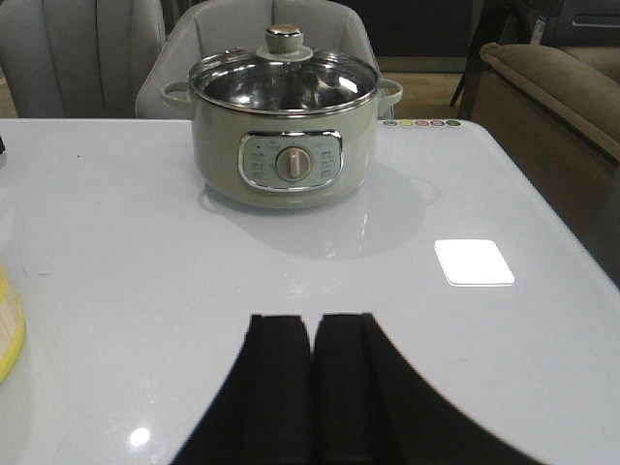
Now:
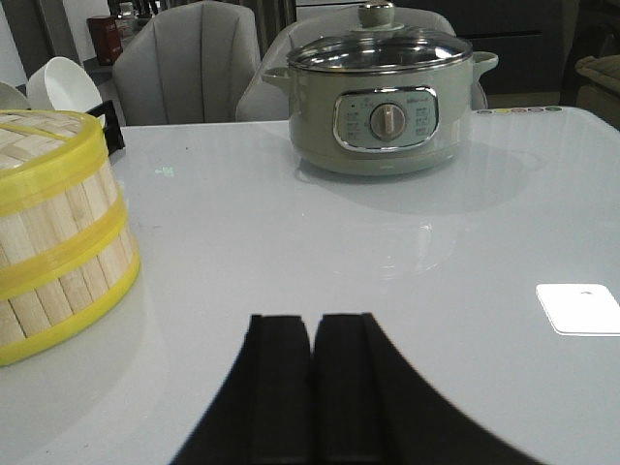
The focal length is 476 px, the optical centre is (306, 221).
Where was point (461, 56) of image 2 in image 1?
[368, 96]
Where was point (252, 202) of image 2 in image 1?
[153, 239]
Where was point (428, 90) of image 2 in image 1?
[334, 134]
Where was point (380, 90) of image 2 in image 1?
[286, 134]
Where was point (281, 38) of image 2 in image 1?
[186, 20]
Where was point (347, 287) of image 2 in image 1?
hidden
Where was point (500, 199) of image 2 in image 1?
[398, 239]
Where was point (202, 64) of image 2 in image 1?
[98, 24]
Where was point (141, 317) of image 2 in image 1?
[28, 404]
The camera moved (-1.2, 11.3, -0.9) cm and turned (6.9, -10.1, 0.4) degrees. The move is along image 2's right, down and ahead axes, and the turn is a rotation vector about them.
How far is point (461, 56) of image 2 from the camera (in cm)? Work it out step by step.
Match in image 1: (368, 96)
Lens distortion: small
Corrected for the turn = (368, 96) rotated by (-6.9, 10.1, -0.4) degrees = (453, 151)
Disparity in y = 151 - 56 = 95 px
Pixels from centre = 151 - 221 = -70 px
Depth = (focal length * move down - pixels from centre * move ahead) / disparity = (476 * 11.3 - (-70) * (-0.9)) / 95 = (5378.8 - 63) / 95 = 5315.8 / 95 = 56.0 cm
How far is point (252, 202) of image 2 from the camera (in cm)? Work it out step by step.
Match in image 1: (153, 239)
Lens distortion: small
Corrected for the turn = (153, 239) rotated by (-6.9, 10.1, -0.4) degrees = (241, 296)
Disparity in y = 296 - 202 = 94 px
Pixels from centre = 296 - 221 = 75 px
Depth = (focal length * move down - pixels from centre * move ahead) / disparity = (476 * 11.3 - 75 * (-0.9)) / 94 = (5378.8 - (-67.5)) / 94 = 5446.3 / 94 = 57.9 cm
